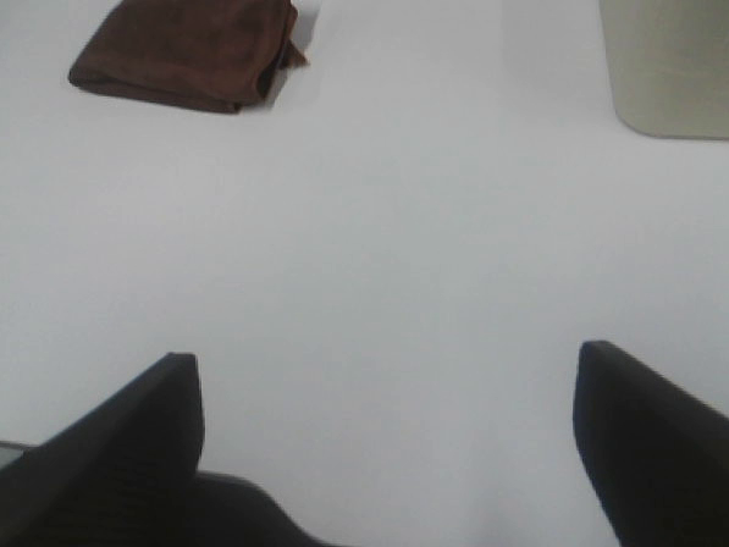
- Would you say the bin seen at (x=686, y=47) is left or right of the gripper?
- right
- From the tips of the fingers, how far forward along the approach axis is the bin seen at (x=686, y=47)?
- 28.4 cm
